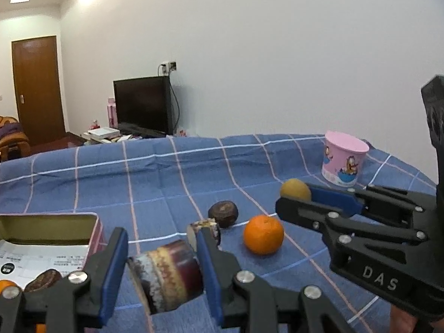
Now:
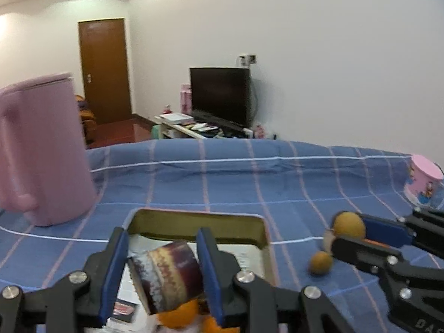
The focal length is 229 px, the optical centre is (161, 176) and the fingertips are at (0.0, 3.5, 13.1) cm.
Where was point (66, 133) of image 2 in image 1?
out of view
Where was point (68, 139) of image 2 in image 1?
out of view
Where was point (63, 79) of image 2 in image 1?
out of view
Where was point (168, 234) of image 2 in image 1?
[33, 238]
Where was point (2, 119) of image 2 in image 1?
out of view
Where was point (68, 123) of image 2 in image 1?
out of view
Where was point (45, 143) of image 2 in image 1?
out of view
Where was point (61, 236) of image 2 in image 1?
out of view
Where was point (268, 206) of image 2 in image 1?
[136, 205]
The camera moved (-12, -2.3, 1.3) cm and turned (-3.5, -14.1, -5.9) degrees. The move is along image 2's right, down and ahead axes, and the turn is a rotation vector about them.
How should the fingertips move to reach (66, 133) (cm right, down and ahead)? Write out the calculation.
Same point in image 1: out of view, so can't triangulate
Depth by eye: about 29.8 cm
Right of the camera: about -13.4 cm
Down from the camera: about -6.0 cm
From the fingertips = (right, down, depth) - fingertips = (-13.4, -6.0, 29.8) - (0.0, 3.5, 13.1) = (-13.4, -9.5, 16.7) cm
Between the fingers? no
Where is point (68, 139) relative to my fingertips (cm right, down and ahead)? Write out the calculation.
Same point in image 1: out of view, so can't triangulate
Depth by eye: about 30.5 cm
Right of the camera: about -13.4 cm
Down from the camera: about -5.3 cm
From the fingertips = (right, down, depth) - fingertips = (-13.4, -5.3, 30.5) - (0.0, 3.5, 13.1) = (-13.4, -8.8, 17.4) cm
Between the fingers? no
